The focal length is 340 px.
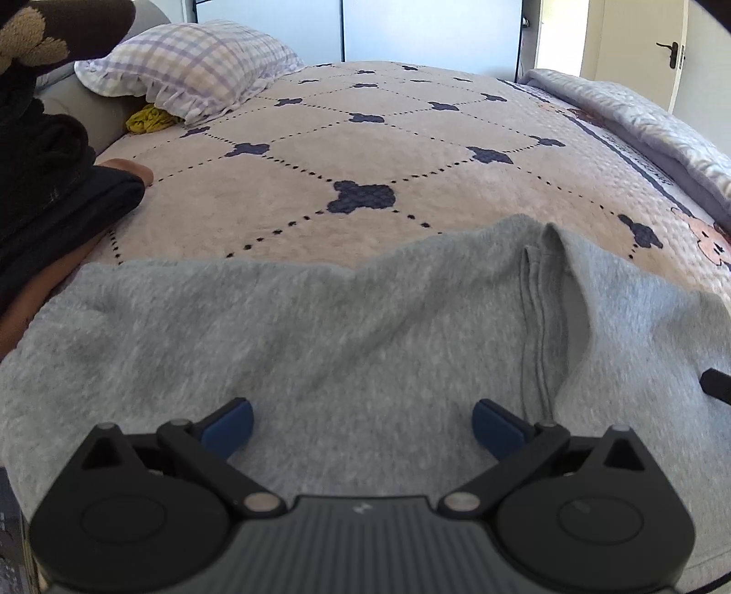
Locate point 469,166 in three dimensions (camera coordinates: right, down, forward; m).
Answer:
(0.120, -0.174, 0.342)

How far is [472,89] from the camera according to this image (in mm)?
711

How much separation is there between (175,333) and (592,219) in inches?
14.59

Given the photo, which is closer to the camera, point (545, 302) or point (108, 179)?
point (545, 302)

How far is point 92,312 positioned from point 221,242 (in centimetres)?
13.5

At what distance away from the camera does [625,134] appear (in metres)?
0.54

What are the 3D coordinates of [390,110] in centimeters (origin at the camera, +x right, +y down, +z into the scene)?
(5.1, -37.1, 51.7)

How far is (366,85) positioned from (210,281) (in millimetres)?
741

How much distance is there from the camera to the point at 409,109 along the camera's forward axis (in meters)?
0.53

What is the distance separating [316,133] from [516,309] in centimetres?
38.0

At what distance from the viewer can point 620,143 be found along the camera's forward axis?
530mm

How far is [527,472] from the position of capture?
67 mm

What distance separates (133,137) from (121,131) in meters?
0.06

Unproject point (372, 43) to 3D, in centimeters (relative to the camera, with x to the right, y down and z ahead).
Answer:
(4.8, -130.8, 121.2)

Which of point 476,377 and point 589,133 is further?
point 589,133

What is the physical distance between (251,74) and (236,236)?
671 mm

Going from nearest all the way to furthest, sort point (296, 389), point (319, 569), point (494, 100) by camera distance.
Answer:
point (319, 569) < point (296, 389) < point (494, 100)

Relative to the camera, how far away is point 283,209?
0.911ft

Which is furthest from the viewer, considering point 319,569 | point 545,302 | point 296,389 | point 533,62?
point 533,62

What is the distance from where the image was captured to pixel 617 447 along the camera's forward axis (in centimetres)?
7.3

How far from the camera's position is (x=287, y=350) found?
16.2 centimetres

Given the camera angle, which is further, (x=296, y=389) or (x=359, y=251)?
(x=359, y=251)

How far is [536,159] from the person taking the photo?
386 millimetres
